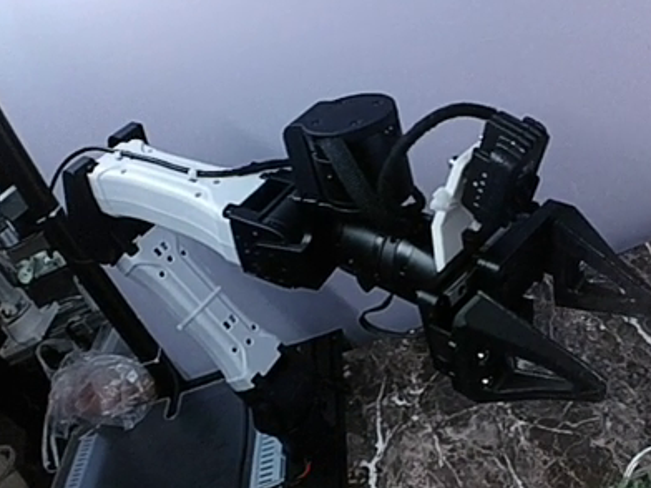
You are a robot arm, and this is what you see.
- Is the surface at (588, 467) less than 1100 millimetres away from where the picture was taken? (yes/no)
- yes
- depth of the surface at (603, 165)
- 723 millimetres
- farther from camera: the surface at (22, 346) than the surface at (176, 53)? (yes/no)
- yes
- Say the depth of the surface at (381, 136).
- 318 millimetres
